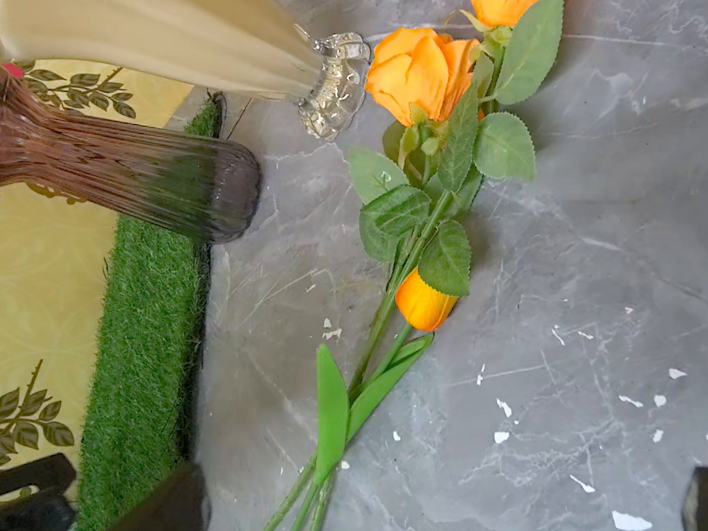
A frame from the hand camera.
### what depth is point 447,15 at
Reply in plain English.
The depth of point 447,15 is 13.3 inches.

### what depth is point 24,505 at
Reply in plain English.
The depth of point 24,505 is 8.7 inches.

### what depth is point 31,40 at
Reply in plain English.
The depth of point 31,40 is 11.9 inches.

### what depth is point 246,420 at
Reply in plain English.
The depth of point 246,420 is 17.7 inches.

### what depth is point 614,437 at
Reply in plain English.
The depth of point 614,437 is 8.3 inches.

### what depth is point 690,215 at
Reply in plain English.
The depth of point 690,215 is 7.7 inches.

